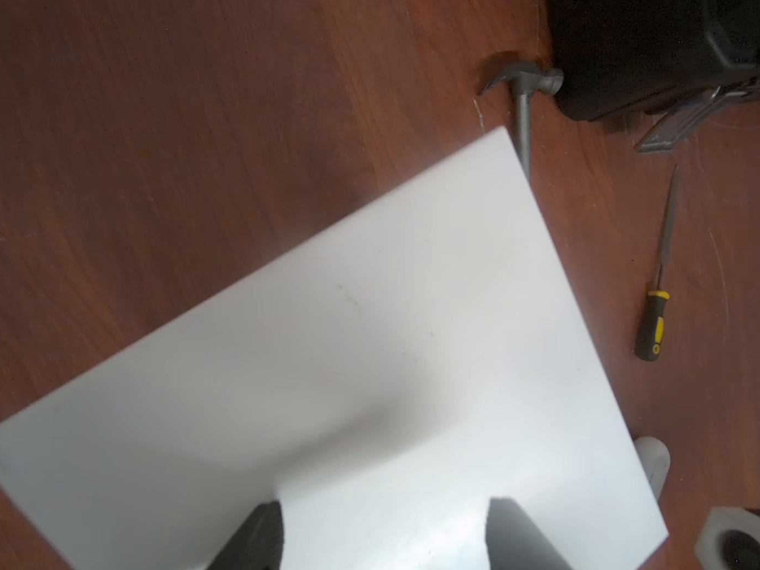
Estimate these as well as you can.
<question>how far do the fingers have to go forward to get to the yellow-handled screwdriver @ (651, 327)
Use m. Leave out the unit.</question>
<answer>0.229</answer>
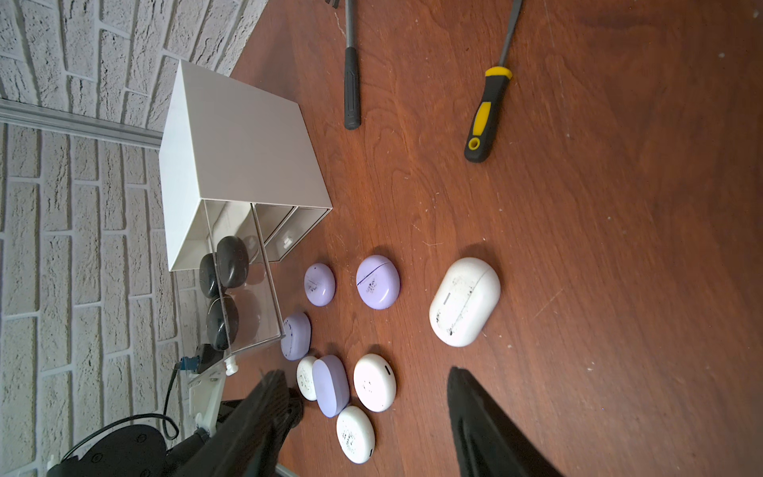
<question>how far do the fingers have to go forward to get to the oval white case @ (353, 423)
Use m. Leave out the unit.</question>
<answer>0.105</answer>
